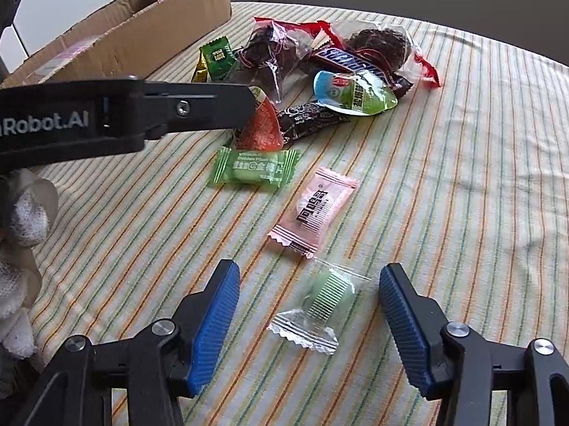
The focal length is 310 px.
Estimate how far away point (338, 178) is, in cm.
15.7
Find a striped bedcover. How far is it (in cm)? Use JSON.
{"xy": [533, 199], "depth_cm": 14.0}
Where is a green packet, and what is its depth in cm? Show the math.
Position in the image: (252, 167)
Endpoints: (213, 166), (294, 169)
Apparent span = √((294 - 213)² + (169 - 166)²) = 81 px
Actual span ≈ 4.5 cm
Depth = focal length · actual span / apparent span = 310 · 4.5 / 81 = 17.2 cm
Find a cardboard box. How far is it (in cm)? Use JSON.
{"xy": [132, 35], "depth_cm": 20.9}
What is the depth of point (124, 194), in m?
0.164
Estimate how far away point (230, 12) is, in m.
0.311
